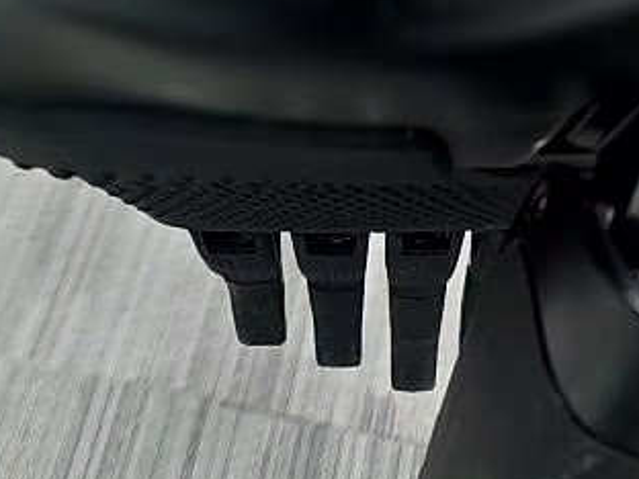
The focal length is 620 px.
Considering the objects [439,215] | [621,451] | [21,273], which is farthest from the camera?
[21,273]

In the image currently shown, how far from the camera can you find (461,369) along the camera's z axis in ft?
0.239

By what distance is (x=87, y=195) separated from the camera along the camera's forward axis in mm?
689

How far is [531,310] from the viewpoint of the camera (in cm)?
6.1

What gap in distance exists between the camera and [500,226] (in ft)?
0.250

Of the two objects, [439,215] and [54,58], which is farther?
[439,215]

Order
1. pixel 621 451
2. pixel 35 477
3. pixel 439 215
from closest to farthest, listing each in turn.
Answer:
pixel 621 451 < pixel 439 215 < pixel 35 477

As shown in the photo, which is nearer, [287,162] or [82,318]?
[287,162]

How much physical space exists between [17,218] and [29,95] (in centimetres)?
67.0

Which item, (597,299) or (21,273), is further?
(21,273)

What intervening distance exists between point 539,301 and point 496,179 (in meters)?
0.016

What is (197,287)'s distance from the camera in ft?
2.121

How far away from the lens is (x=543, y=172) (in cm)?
6.5

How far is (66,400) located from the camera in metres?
0.586

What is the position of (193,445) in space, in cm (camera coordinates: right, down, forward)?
(-11.6, 19.0, 57.1)

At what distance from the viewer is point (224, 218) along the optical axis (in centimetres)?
9.1

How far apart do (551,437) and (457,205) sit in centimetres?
3.0

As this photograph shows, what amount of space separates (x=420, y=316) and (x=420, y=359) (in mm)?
27

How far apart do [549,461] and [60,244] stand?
2.175 ft

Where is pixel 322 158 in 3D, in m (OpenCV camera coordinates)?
(0.000, -0.008, 0.065)

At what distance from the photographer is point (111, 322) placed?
62.4 cm

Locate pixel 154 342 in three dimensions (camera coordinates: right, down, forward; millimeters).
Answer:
(-158, 101, 616)

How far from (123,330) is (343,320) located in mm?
503
